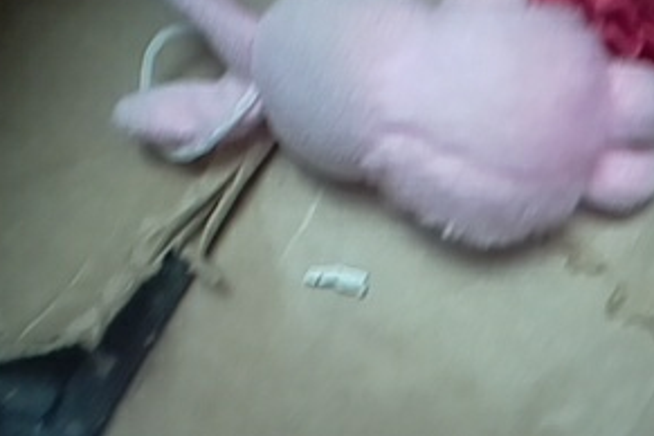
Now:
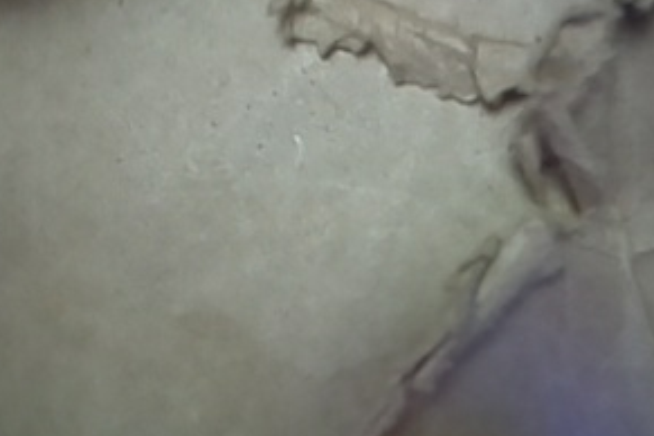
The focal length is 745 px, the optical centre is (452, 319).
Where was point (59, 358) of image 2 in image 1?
out of view
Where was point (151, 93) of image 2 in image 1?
[544, 326]
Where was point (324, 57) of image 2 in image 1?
[626, 322]
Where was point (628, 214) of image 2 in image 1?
out of view
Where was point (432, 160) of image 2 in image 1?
out of view
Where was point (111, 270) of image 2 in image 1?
[512, 405]
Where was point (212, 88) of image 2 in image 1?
[572, 328]
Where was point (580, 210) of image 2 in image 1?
out of view
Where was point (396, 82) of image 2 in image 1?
out of view
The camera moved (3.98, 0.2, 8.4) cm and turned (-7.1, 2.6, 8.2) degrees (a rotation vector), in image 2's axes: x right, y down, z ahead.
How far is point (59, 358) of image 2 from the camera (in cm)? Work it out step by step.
Same point in image 1: out of view, so can't triangulate
Depth by eye ≈ 7.2 cm
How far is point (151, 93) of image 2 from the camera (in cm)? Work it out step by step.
Same point in image 1: (544, 326)
Lens distortion: small
Without the rotation = (544, 326) rotated by (7.1, -2.6, -8.2) degrees = (504, 223)
Shift in x = 504 − 151 = 353 px
Pixels from centre = 504 − 452 = 52 px
Depth = (focal length × move right − pixels from centre × move ahead) ÷ shift = (745 × 3.98 − 52 × 8.4) ÷ 353 = (2965.1 − 436.8) ÷ 353 = 2528.3 ÷ 353 = 7.2 cm
